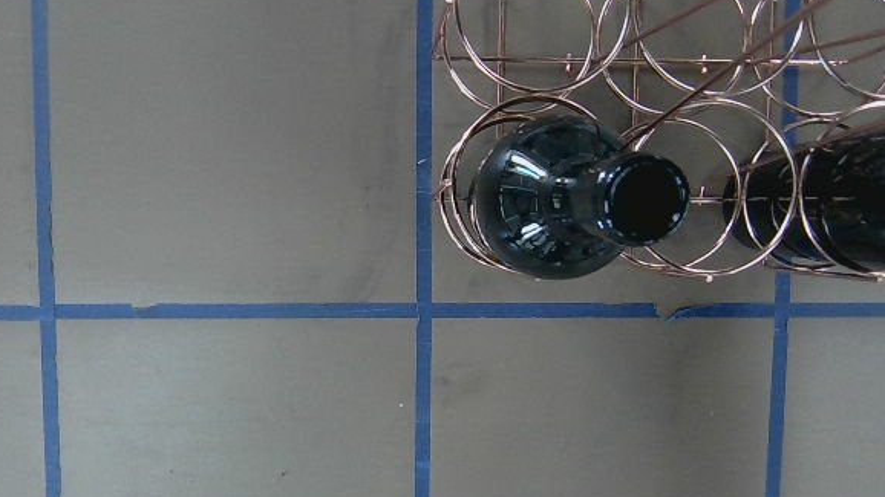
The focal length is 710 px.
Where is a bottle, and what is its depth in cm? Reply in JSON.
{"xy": [559, 196], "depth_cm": 27.1}
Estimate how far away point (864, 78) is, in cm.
45.8
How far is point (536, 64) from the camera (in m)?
0.452
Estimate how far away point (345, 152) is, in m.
0.455
